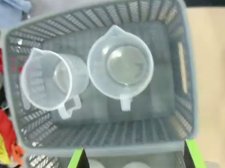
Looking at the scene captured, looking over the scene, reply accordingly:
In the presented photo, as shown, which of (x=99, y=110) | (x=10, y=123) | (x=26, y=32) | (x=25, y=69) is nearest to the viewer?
(x=25, y=69)

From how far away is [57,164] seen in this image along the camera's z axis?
1.291 feet

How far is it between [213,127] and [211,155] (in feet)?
0.24

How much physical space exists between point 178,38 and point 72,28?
7.96 inches

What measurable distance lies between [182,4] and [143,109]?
22.4 cm

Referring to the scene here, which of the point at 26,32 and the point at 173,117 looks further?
the point at 173,117

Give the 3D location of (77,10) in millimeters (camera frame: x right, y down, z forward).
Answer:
(-53, -113, 249)

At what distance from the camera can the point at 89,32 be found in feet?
1.18

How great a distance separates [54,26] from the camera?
0.30 m

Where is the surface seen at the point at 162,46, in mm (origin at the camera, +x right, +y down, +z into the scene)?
(101, -77, 347)

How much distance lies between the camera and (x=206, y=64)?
0.34 meters

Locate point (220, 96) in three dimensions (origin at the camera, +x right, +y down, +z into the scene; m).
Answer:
(0.240, 0.024, 0.342)

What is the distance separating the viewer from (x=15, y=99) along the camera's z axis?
0.930 feet

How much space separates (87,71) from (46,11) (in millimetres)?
1265

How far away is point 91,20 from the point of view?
0.30m

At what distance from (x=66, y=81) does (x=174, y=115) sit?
0.783ft

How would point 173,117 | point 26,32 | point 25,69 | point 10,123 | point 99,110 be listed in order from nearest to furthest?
point 25,69 → point 26,32 → point 173,117 → point 99,110 → point 10,123

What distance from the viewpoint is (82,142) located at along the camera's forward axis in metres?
0.29

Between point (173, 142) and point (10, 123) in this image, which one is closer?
point (173, 142)

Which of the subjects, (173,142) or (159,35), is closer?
(173,142)

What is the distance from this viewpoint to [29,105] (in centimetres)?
31.7

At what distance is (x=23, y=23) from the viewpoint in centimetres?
26.0

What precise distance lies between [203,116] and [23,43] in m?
0.41
